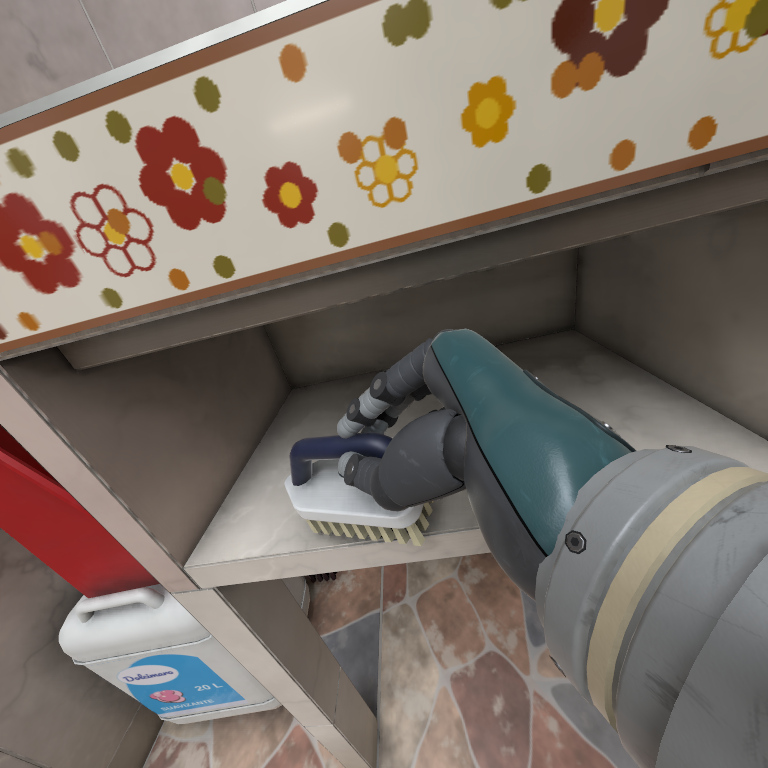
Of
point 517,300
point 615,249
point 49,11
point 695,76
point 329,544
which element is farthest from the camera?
point 49,11

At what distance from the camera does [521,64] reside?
0.322 feet

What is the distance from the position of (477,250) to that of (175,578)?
323mm

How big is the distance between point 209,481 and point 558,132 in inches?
13.29

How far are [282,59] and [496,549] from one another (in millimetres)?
163

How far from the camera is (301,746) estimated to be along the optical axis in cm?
53.5

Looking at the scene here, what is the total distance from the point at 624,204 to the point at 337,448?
196mm

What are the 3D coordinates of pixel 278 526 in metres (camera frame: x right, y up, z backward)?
(-0.087, -0.118, -0.249)

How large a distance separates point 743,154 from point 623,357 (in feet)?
0.915

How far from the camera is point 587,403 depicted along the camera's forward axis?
289 millimetres

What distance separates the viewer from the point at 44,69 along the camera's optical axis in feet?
1.927

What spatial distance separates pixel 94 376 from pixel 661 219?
13.41 inches

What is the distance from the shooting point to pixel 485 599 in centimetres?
66.3

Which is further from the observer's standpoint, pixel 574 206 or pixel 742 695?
pixel 574 206

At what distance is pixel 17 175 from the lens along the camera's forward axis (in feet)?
0.380

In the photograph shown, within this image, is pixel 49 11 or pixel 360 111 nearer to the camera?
pixel 360 111

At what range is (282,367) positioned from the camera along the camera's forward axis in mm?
475

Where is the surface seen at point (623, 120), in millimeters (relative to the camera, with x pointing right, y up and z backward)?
(82, 91, -104)

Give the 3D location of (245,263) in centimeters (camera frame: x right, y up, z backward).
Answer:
(-5.9, 5.1, -12.8)

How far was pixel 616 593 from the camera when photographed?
1.97 inches

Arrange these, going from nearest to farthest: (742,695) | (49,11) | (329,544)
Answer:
1. (742,695)
2. (329,544)
3. (49,11)

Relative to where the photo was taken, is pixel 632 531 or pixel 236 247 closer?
pixel 632 531

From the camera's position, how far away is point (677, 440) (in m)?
0.229
